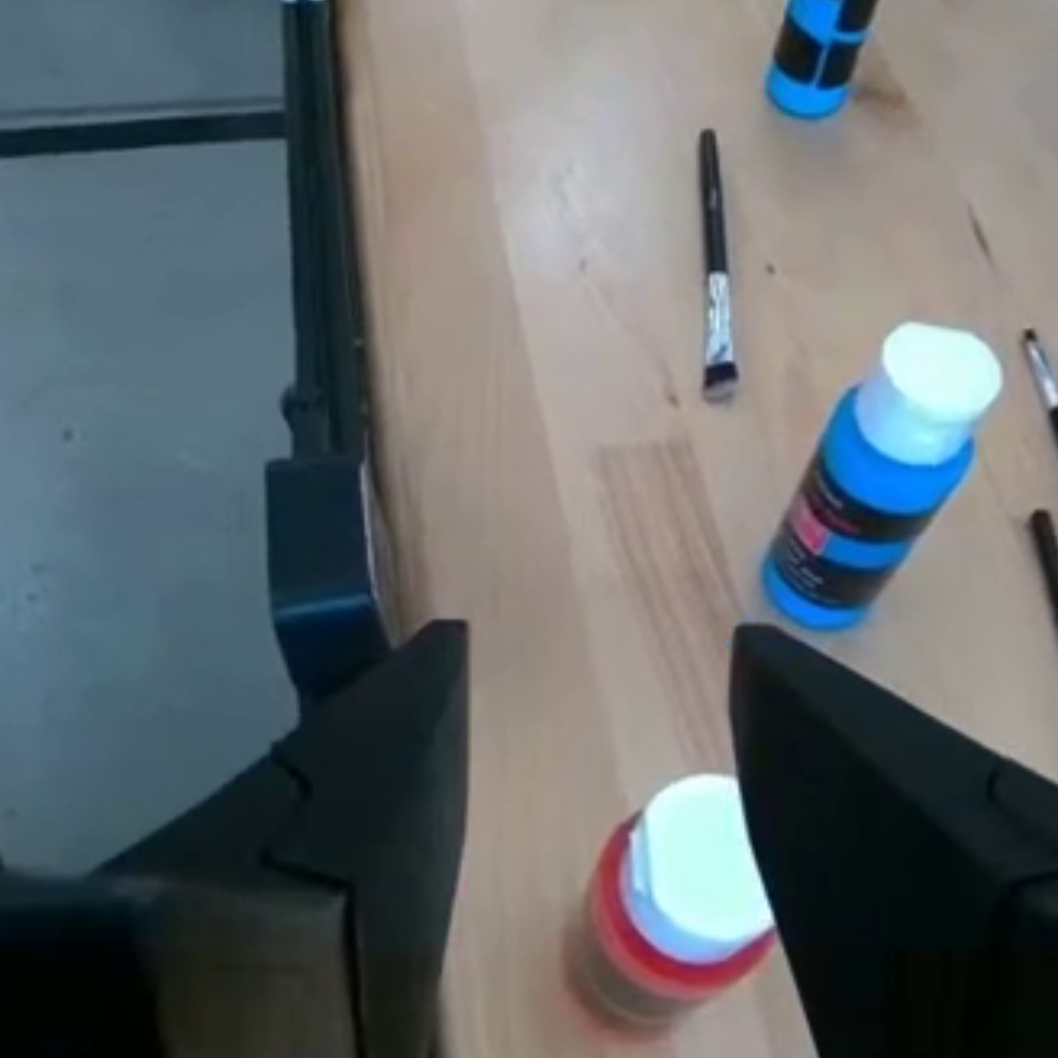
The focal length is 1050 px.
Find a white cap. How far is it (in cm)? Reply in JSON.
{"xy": [930, 388], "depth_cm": 22.9}
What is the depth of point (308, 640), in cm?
25.0
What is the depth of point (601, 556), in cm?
31.7
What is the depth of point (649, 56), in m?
0.460
